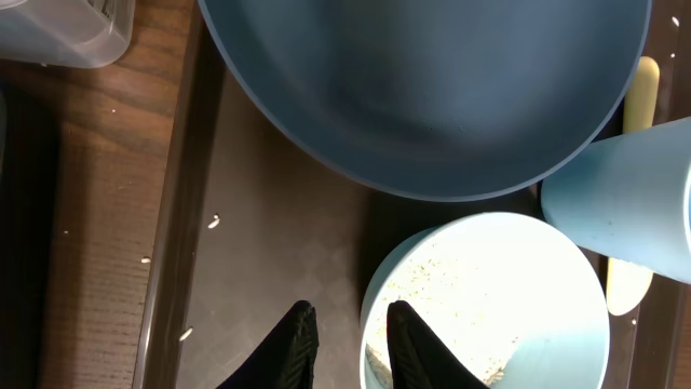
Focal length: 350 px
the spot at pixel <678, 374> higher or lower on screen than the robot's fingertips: Lower
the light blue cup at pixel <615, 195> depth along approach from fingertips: 2.6 inches
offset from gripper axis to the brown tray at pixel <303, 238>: Left 0.9 inches, down 1.1 inches
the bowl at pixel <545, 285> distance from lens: 7.0 inches
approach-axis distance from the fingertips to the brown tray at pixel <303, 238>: 3.2 inches
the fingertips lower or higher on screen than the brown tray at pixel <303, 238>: Lower
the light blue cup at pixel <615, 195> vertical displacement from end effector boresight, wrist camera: Up 0.2 inches
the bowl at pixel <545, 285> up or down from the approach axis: Down
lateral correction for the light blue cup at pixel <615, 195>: Right
